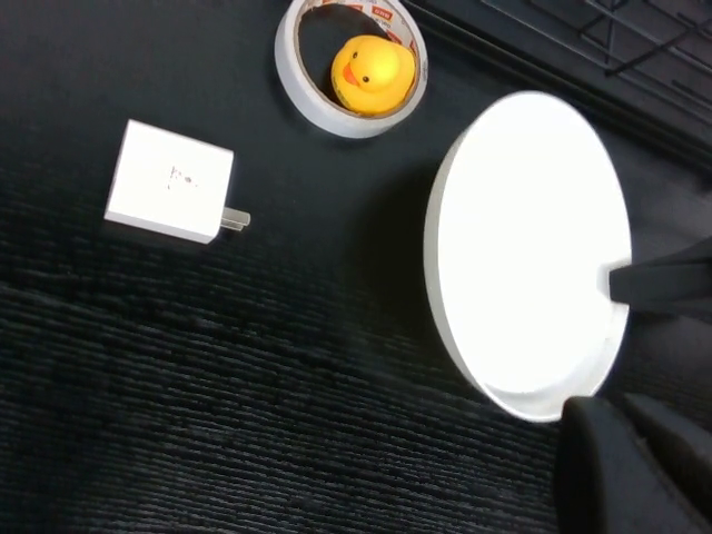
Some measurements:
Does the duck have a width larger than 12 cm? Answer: no
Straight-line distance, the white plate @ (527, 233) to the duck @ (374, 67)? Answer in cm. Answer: ~14.5 cm
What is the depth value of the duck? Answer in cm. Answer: The duck sits about 39.6 cm away.
